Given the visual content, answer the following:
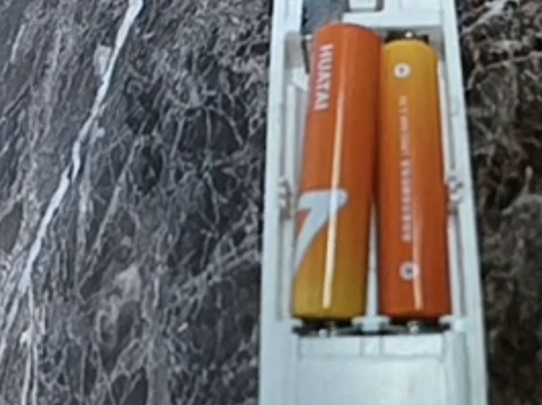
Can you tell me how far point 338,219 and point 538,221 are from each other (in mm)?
36

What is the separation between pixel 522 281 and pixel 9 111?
19.3cm

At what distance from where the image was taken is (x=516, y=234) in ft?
0.349

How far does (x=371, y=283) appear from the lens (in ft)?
0.299

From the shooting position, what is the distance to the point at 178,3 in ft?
0.615

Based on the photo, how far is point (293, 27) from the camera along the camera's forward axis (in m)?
0.107

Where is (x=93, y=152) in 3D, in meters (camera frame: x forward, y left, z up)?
(0.191, 0.049, 0.014)

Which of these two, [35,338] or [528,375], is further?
[35,338]

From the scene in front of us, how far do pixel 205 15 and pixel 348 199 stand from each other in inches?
4.00

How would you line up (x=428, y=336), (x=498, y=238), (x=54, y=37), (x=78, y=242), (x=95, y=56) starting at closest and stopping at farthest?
(x=428, y=336) < (x=498, y=238) < (x=78, y=242) < (x=95, y=56) < (x=54, y=37)

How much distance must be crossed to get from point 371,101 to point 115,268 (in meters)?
0.094

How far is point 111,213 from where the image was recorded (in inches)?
6.97

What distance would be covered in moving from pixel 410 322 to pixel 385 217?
0.014 meters

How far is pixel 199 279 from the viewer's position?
149mm

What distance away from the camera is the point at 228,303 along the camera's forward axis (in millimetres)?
142

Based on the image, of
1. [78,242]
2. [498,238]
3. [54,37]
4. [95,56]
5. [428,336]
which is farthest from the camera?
[54,37]

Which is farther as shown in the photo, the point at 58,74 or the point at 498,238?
the point at 58,74

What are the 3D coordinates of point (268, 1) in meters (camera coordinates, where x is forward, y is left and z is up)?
(0.163, 0.001, 0.048)

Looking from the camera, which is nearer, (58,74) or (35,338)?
(35,338)

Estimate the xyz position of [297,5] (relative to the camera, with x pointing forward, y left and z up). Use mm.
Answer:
(109, -4, 31)

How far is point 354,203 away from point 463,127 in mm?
21

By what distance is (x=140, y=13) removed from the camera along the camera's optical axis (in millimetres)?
199

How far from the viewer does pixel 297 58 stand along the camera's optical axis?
106mm
